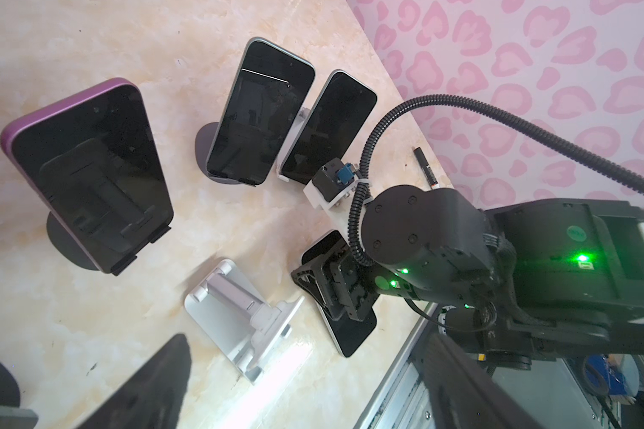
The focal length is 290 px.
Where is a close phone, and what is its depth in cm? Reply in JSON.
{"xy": [81, 149], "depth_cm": 16.3}
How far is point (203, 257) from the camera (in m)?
0.320
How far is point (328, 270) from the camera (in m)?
0.291
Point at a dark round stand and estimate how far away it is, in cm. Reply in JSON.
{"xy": [56, 236], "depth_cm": 25.8}
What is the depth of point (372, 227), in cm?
21.6
